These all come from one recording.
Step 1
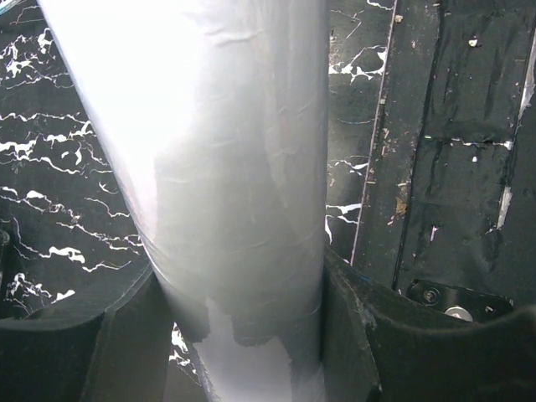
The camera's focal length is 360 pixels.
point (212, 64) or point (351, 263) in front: point (212, 64)
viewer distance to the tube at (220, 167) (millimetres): 73
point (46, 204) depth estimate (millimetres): 402
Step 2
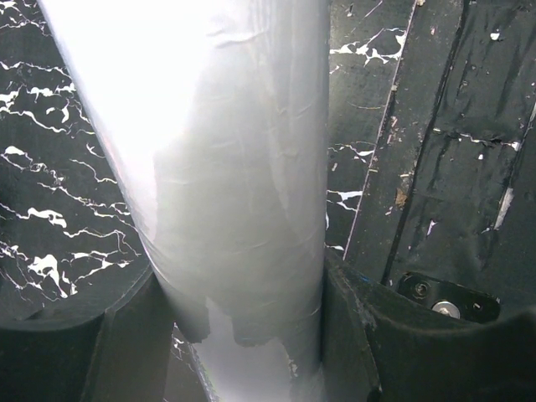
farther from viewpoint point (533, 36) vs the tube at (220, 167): point (533, 36)
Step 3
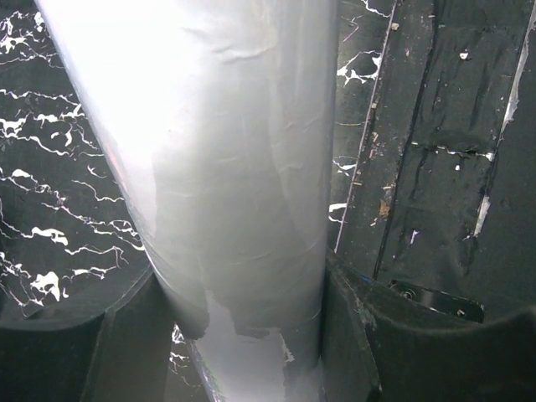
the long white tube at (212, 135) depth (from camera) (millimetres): 68
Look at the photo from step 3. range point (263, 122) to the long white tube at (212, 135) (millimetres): 10
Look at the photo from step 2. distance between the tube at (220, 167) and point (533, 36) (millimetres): 307
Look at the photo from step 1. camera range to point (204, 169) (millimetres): 73
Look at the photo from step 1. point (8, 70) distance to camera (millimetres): 428
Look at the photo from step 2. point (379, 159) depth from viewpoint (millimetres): 299
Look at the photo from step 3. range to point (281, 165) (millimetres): 74
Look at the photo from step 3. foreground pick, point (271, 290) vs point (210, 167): point (210, 167)
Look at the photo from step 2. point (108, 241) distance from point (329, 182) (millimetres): 222
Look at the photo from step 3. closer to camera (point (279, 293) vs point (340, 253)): point (279, 293)
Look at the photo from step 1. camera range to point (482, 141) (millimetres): 282
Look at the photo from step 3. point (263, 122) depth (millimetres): 68
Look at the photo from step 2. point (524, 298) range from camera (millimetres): 271
